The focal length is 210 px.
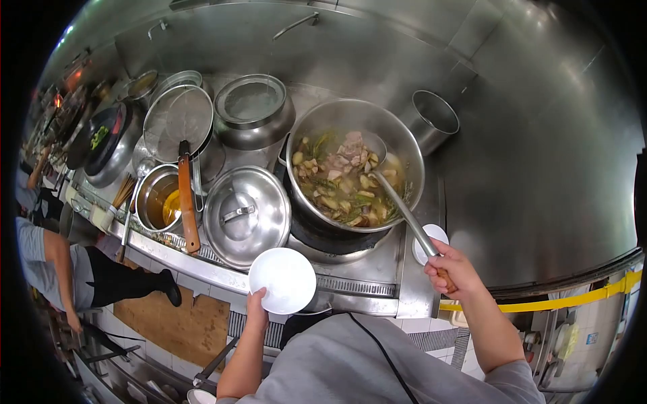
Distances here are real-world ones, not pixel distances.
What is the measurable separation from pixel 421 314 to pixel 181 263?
97.8 cm

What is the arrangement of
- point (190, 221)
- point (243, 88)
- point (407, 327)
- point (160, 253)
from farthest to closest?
point (407, 327) → point (243, 88) → point (160, 253) → point (190, 221)

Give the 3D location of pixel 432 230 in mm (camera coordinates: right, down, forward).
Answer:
(392, 123, 758)

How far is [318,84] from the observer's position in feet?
3.33

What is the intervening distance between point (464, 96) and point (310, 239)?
37.07 inches

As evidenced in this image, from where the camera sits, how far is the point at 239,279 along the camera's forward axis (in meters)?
0.62

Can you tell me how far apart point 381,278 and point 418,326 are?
116.2 centimetres

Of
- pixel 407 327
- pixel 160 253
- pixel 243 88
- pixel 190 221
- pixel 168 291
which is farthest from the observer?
pixel 407 327

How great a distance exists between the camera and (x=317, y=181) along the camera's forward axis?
1.797 feet

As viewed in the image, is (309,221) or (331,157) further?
(309,221)

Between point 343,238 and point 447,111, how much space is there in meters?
0.78

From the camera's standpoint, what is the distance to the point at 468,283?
305 millimetres

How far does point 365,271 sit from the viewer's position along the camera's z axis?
79.5cm

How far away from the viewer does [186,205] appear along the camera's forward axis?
0.47 m

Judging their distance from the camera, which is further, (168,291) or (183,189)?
(168,291)

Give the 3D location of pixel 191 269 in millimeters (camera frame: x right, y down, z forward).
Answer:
(-530, 260, 608)

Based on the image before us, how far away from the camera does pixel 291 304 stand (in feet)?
1.62

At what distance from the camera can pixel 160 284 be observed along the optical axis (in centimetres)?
111.2

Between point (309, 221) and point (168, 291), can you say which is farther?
point (168, 291)

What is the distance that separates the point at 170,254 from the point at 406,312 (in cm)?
95.0

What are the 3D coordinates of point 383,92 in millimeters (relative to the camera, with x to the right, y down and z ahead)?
(280, -602, 1028)

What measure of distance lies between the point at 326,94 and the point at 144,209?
3.382 feet

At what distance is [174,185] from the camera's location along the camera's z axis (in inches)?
23.96
